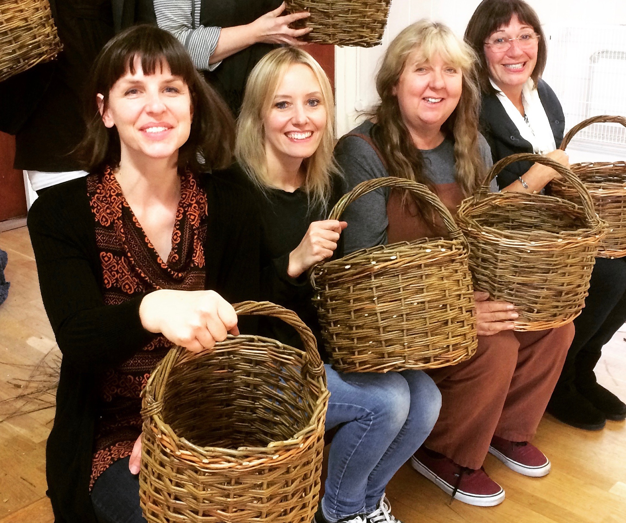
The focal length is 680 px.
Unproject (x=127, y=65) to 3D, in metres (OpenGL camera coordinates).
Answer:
(-0.33, 0.35, -1.21)

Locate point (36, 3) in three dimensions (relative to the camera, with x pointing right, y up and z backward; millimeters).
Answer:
(-512, 479, -1262)

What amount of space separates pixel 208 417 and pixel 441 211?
616 millimetres

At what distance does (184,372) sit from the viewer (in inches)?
46.1

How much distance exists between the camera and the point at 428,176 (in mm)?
1760

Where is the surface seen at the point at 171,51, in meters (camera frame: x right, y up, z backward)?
(-0.26, 0.38, -1.22)

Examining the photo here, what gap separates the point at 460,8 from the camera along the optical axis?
3764 mm

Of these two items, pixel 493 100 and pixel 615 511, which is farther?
pixel 493 100

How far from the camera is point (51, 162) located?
1497mm

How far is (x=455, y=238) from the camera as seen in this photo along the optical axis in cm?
140

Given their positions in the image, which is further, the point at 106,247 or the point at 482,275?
the point at 482,275

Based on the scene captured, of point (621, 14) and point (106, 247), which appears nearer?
point (106, 247)

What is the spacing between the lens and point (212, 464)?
88cm

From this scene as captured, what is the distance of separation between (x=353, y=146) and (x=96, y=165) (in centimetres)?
67

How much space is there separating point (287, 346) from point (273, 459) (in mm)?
322

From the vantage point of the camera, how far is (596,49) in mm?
3002

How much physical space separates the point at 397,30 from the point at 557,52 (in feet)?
4.07

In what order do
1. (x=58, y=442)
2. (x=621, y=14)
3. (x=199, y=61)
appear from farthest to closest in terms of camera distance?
(x=621, y=14), (x=199, y=61), (x=58, y=442)

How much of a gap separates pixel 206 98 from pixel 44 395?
1275 millimetres

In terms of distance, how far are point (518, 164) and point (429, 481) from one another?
0.94 m

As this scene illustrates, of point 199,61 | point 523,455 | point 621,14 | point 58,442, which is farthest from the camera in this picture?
point 621,14

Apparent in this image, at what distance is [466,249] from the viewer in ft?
4.58

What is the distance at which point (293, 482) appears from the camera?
94 cm
